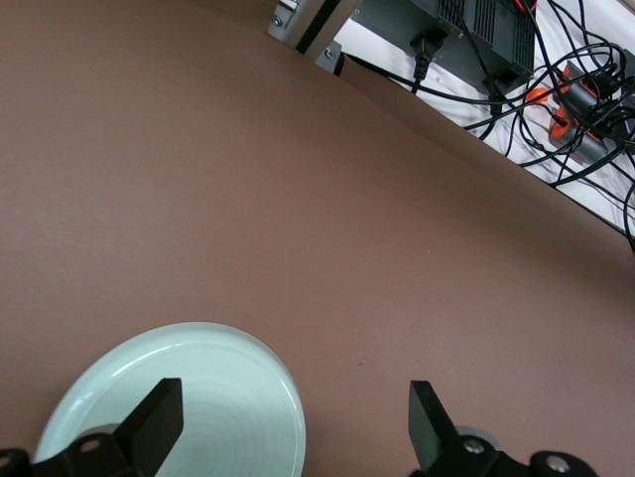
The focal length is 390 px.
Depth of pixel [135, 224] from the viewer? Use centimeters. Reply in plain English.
In this image, the depth of pixel [135, 224] is roughly 28.6 centimeters.
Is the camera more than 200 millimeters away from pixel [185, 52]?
yes
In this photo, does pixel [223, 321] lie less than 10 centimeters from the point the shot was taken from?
no
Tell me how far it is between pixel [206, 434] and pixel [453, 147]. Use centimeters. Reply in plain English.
The straight-line distance between pixel [206, 434] and pixel [453, 147] is 39.1 centimeters.
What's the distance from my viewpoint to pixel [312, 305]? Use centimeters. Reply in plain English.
The estimated depth of pixel [312, 305] from the camera is 34.0 centimeters.
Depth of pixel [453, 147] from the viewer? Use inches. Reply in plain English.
Pixel [453, 147] lies at roughly 17.9 inches from the camera.
